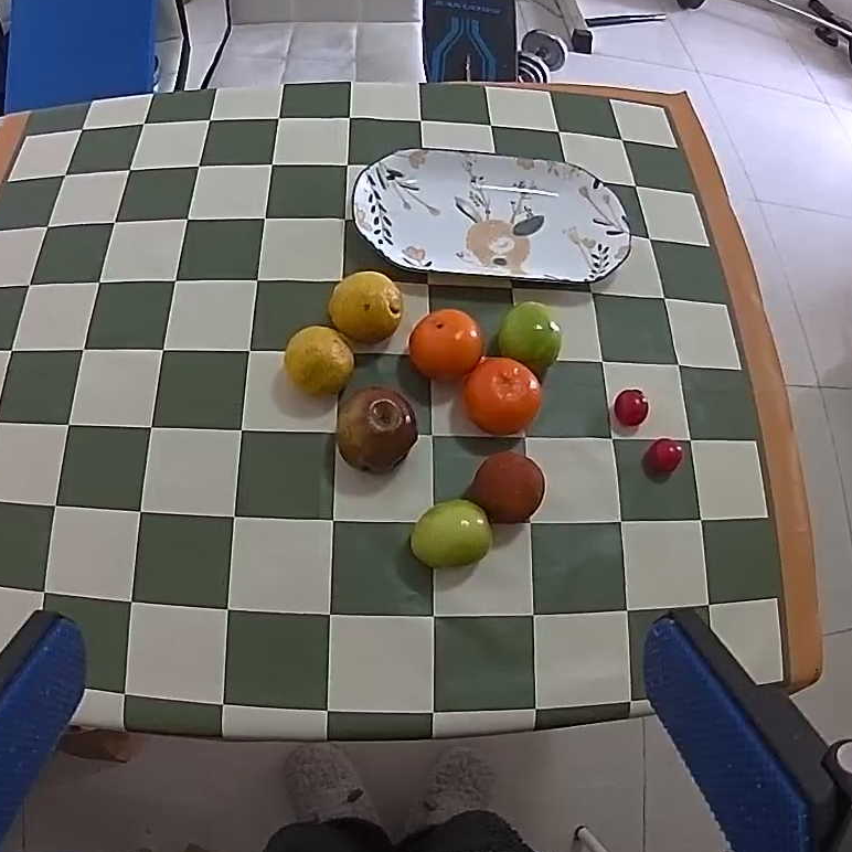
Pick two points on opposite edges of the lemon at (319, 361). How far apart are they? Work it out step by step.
True size ≈ 5.7 cm
Edges: (293, 335), (344, 386)
Apparent size = √((344 - 293)² + (386 - 335)²) = 72 px
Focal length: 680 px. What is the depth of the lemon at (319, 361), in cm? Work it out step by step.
Distance from the camera = focal length × true size / apparent size = 680 × 5.7 / 72 = 53.8 cm
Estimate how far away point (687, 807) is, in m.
1.01
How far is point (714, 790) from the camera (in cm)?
8.1
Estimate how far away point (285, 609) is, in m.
0.49
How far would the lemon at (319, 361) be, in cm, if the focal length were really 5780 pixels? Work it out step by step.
Distance from the camera = focal length × true size / apparent size = 5780 × 5.7 / 72 = 457.6 cm
